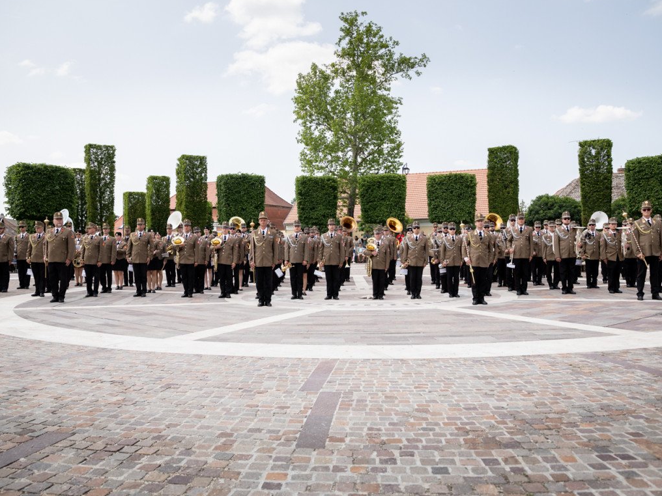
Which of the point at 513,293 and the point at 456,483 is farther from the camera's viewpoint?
the point at 513,293

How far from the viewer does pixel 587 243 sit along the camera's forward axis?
15.1m

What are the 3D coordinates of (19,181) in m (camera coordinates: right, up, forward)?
(-19.77, 4.25, 30.61)

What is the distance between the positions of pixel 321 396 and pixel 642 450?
8.47ft

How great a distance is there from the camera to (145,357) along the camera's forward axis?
6232 mm

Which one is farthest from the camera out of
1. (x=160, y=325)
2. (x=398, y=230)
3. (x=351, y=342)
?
(x=398, y=230)

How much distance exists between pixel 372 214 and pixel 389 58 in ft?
48.7

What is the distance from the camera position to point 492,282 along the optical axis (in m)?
19.1

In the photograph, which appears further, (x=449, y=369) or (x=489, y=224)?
(x=489, y=224)

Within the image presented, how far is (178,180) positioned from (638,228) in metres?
31.8

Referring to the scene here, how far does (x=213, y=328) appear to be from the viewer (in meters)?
8.39

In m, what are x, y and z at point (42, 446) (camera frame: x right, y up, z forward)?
(-2.10, -1.45, 3.51)

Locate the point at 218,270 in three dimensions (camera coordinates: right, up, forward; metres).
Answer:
(-3.30, -0.66, 14.11)

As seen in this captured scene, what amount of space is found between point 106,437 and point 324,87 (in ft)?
126

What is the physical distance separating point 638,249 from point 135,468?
13031 millimetres

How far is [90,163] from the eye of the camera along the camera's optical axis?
39.2 meters

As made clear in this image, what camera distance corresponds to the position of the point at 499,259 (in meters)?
16.3

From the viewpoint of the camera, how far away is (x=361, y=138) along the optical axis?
38.9 meters

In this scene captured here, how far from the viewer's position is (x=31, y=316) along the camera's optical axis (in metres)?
9.83

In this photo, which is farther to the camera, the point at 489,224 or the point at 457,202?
the point at 457,202

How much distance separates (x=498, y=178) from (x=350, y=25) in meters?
17.8

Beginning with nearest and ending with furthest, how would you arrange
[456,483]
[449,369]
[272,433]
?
[456,483] < [272,433] < [449,369]

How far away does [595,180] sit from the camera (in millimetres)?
27394
